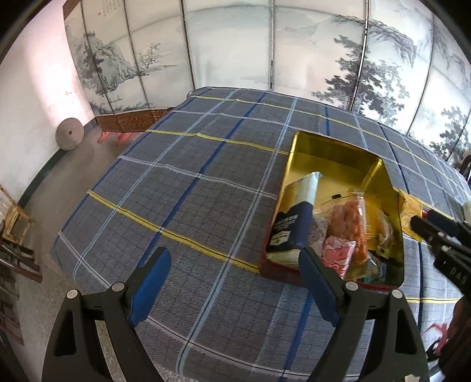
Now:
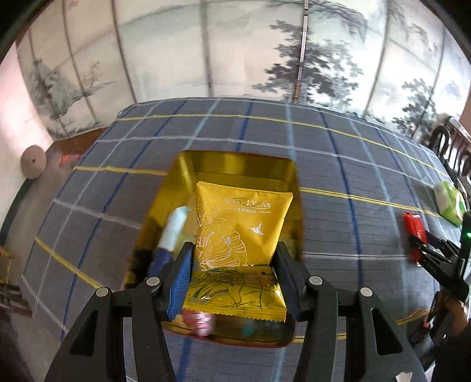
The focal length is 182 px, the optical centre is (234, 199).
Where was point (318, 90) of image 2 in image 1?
[370, 106]
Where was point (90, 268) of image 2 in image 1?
[184, 227]
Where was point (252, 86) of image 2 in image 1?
[311, 93]
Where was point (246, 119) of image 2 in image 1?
[327, 120]
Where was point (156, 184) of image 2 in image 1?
[262, 156]
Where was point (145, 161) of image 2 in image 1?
[243, 135]
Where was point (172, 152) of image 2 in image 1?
[271, 132]
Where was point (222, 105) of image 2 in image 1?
[302, 103]
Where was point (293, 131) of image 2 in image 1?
[364, 138]
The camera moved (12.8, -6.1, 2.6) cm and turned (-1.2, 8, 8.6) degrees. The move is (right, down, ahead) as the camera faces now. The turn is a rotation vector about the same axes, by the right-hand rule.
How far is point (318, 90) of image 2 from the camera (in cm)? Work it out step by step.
In image 1: (370, 106)
Lens distortion: too large to triangulate
Depth by eye ≈ 78.0 cm
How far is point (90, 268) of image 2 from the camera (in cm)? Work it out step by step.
In image 1: (184, 227)
Lens distortion: too large to triangulate
Depth by eye ≈ 19.6 cm
